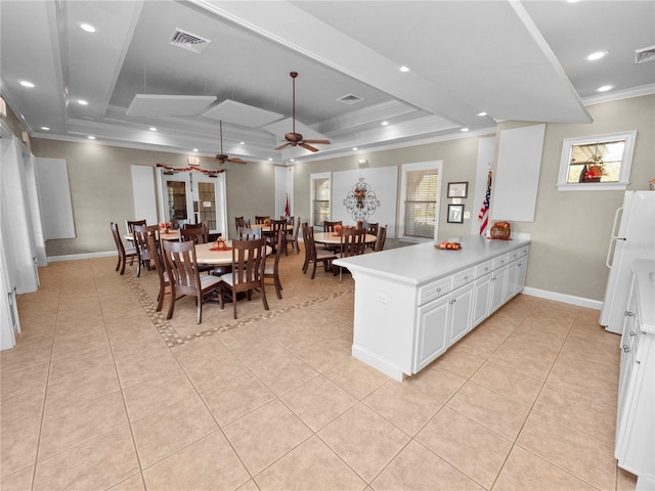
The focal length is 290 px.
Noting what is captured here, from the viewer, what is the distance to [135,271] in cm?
533

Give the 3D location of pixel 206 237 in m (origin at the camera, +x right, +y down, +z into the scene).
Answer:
(-2.18, -0.14, 5.16)

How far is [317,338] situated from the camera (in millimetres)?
2918

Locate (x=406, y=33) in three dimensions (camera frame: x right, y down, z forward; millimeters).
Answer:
(570, -1526, 2061)

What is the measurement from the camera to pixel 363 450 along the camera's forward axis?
1.63 meters

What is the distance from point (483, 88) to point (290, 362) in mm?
3243

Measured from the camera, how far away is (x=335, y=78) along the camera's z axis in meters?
4.09

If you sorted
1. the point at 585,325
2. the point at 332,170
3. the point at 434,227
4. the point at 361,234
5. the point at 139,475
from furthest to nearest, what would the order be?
the point at 332,170, the point at 434,227, the point at 361,234, the point at 585,325, the point at 139,475

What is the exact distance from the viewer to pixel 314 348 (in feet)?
8.91

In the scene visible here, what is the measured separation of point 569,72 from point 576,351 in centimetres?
292

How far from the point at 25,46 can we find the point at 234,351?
3.24 m

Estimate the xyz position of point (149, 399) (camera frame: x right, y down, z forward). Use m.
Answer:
(-1.25, 1.08, 2.02)

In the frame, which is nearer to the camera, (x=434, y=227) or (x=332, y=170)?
(x=434, y=227)

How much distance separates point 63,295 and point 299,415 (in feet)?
13.7

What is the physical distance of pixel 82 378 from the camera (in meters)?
2.23

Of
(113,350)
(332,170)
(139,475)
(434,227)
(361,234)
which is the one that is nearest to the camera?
(139,475)

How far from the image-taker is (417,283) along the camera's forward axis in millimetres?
1968

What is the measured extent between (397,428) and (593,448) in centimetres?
111

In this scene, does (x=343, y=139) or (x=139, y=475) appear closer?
(x=139, y=475)

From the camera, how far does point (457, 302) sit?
8.25ft

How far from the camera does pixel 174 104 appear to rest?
4121mm

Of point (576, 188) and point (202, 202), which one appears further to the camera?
point (202, 202)

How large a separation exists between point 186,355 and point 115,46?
9.73 ft
